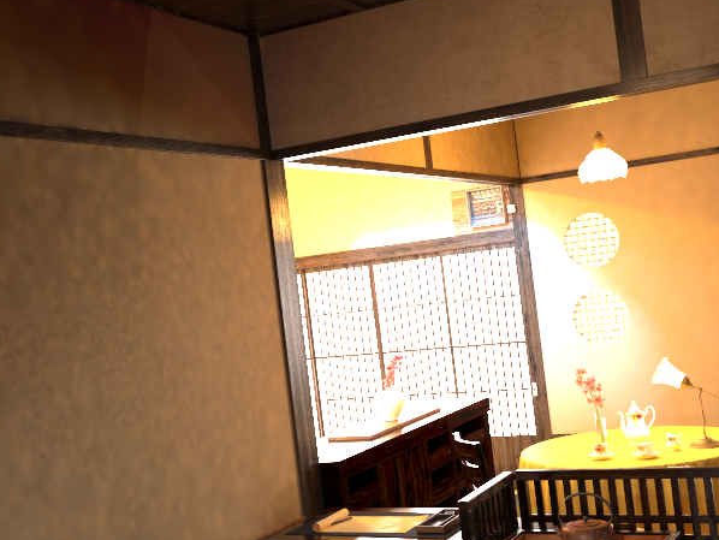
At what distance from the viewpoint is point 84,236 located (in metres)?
3.83

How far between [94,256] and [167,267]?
17.5 inches

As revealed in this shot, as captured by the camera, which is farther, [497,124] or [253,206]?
[497,124]

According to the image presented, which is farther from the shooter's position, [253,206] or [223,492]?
[253,206]

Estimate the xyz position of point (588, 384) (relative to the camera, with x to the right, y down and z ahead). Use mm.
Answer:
(1360, 681, 6431)

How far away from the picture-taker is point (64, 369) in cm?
365

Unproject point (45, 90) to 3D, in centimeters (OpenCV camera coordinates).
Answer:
(-111, -64, 373)

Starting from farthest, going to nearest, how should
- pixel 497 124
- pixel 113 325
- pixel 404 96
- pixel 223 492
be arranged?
pixel 497 124
pixel 404 96
pixel 223 492
pixel 113 325

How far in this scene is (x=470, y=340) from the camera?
1076 centimetres

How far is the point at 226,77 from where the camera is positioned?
15.8ft

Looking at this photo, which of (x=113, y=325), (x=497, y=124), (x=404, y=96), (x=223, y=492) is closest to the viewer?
(x=113, y=325)

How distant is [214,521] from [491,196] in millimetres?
4910

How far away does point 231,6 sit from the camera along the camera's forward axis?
4530 millimetres

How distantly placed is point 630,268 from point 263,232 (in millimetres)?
4118

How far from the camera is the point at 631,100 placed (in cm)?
818

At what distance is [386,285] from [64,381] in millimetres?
7859

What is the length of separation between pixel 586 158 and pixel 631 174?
0.51 meters

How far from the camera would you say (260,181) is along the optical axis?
4988 mm

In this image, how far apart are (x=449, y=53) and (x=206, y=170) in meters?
1.17

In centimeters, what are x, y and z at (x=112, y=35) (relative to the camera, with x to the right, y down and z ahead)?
(-96, -91, 411)

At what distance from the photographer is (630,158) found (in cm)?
820

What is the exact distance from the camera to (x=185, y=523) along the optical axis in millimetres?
4178

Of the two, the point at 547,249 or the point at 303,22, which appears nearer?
the point at 303,22
